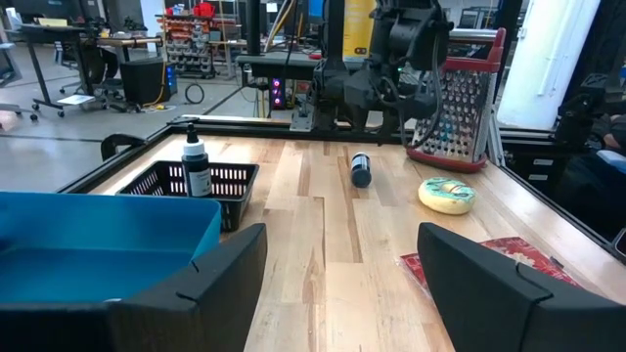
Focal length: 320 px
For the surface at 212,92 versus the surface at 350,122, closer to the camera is the surface at 350,122.
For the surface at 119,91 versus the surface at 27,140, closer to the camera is the surface at 27,140.
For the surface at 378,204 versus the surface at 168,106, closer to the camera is the surface at 378,204.
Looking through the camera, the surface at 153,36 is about 4.4 m away.
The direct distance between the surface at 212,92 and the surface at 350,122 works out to 4.8 m.
